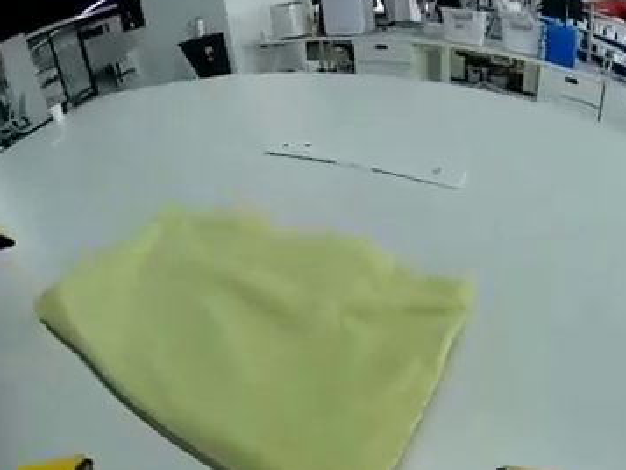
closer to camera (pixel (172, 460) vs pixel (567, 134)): Pixel (172, 460)
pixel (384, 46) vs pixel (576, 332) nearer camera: Pixel (576, 332)
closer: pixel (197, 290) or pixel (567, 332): Pixel (567, 332)
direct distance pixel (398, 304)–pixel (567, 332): 15 cm
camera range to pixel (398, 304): 28 cm
